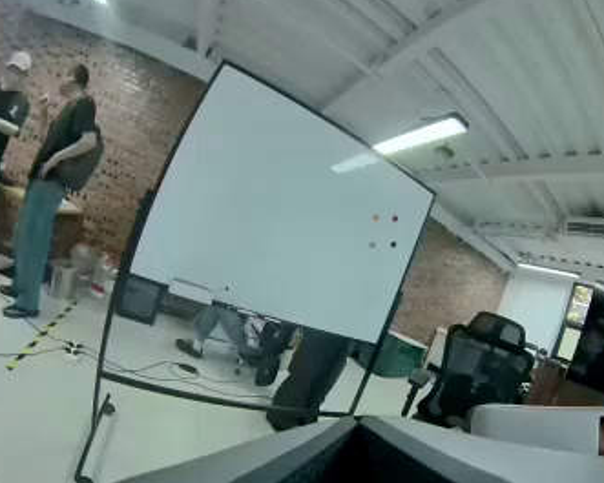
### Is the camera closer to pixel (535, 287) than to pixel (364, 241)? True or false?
false

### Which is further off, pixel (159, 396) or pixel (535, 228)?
pixel (535, 228)

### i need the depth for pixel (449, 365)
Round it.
1.3 m

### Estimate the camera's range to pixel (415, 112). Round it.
2.5 m

